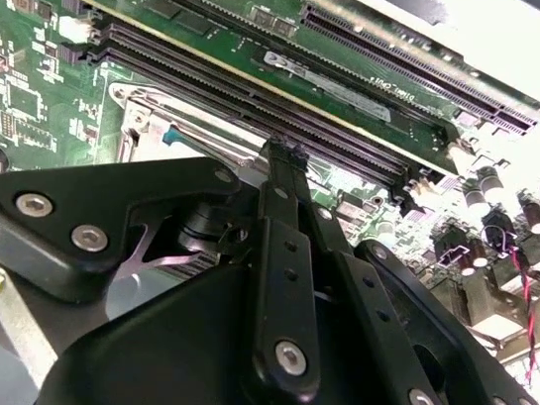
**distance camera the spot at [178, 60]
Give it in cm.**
Approx. 14.9 centimeters.

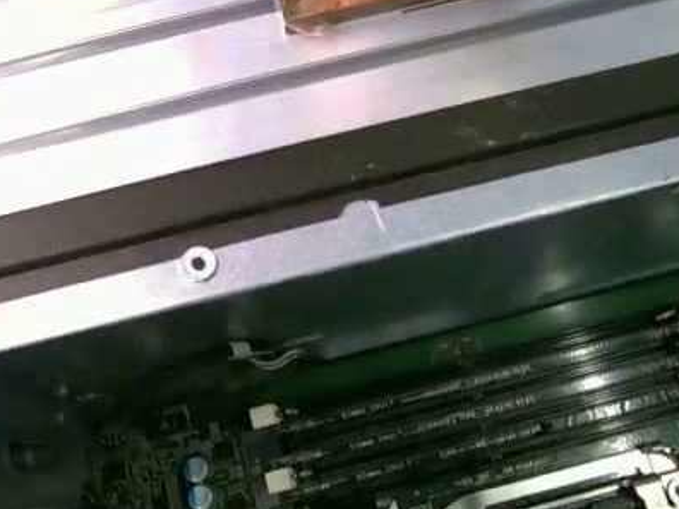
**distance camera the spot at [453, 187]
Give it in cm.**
Approx. 9.4 centimeters.

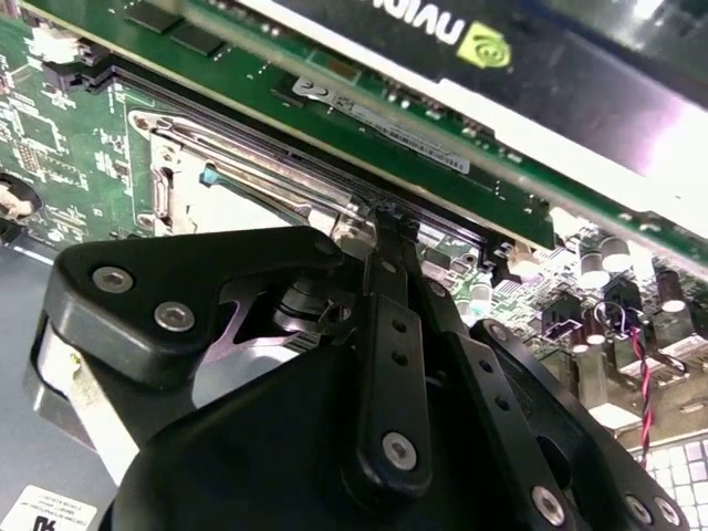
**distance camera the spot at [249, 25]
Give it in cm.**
Approx. 4.5 centimeters.

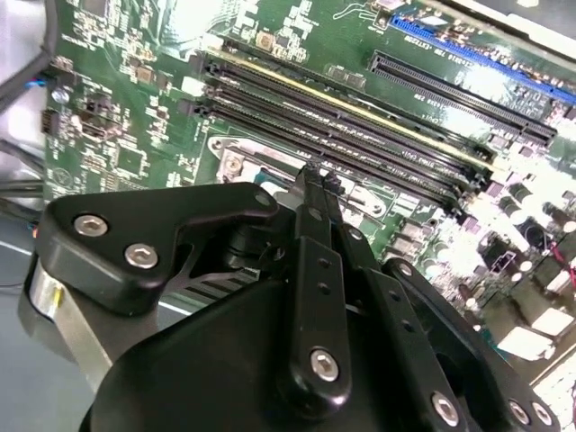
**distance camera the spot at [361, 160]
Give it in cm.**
Approx. 18.5 centimeters.

